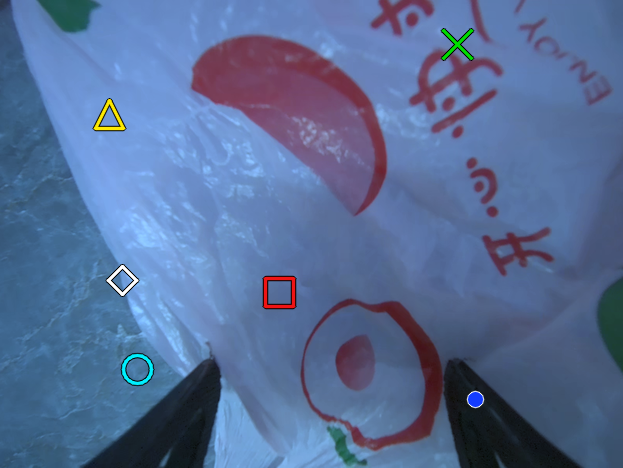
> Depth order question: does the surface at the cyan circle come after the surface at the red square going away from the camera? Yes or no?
yes
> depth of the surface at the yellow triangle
107 mm
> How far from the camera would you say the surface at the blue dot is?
74 mm
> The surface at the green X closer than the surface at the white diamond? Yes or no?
yes
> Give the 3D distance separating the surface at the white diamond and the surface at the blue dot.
156 mm
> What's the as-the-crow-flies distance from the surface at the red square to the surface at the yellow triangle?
94 mm
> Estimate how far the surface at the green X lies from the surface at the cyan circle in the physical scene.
189 mm
